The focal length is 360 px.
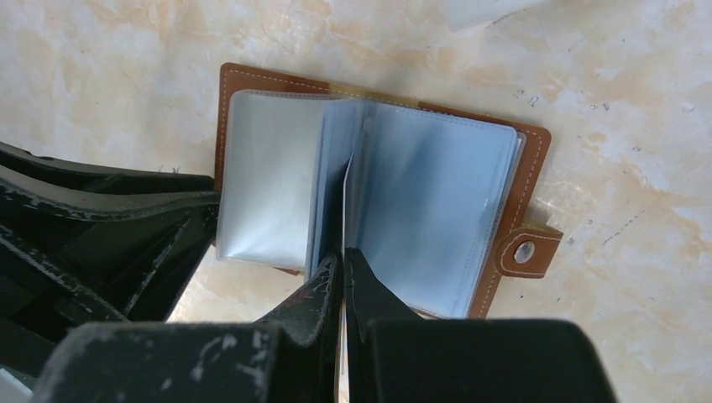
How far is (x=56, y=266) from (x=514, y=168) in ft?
0.569

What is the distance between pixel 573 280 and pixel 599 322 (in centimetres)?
2.6

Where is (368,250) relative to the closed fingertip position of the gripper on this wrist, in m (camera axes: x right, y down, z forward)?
(0.010, 0.002, 0.028)

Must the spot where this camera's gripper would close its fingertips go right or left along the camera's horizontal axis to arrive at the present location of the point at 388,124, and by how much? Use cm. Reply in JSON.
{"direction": "right", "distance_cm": 1.9}

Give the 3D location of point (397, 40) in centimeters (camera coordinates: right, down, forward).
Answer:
(1.9, -7.4, 16.3)

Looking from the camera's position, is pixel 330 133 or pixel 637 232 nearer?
pixel 330 133

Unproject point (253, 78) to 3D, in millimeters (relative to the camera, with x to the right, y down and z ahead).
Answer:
(-53, -64, 185)

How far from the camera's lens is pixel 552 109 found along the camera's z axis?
0.155 metres

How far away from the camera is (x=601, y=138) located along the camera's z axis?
15.3 centimetres

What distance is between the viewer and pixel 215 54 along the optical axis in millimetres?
187

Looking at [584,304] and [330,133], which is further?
[584,304]

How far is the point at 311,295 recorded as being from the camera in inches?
3.67

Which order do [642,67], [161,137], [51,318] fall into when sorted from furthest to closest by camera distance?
[161,137], [642,67], [51,318]

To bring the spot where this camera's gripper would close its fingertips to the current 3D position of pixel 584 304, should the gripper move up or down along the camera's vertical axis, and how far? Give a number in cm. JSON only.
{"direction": "down", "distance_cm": 2.8}

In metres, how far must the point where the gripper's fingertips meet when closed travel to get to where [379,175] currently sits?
0.042

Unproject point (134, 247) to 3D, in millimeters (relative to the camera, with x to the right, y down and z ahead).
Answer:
(-89, 17, 144)

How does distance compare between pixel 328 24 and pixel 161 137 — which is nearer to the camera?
pixel 328 24

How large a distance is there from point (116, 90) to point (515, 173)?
222mm

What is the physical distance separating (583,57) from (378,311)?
0.138 metres

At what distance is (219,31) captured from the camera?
7.23 inches

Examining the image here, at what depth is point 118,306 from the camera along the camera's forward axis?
0.461 ft

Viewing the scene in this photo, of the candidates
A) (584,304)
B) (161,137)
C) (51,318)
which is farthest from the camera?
(161,137)

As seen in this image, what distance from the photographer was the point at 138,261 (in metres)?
0.148

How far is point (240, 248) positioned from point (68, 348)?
15.1cm

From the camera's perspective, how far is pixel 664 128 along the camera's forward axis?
5.76 inches

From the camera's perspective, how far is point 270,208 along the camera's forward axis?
0.171 metres

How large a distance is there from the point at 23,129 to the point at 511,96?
0.974 ft
